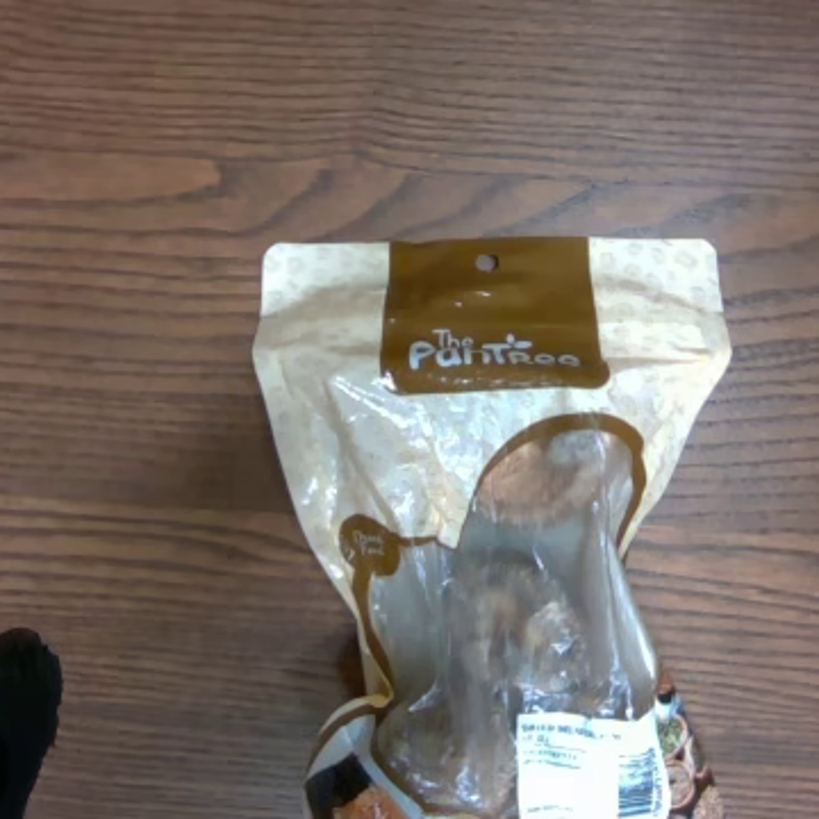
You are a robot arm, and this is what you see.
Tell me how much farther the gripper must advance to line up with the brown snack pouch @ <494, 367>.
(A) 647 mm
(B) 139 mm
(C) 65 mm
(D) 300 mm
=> B
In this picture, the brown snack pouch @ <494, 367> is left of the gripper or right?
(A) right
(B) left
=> A
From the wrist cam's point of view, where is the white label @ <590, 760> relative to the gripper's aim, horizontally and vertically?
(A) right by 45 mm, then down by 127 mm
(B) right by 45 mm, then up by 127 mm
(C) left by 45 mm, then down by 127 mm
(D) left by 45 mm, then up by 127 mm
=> A
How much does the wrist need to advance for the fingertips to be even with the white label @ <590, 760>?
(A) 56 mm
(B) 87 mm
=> B
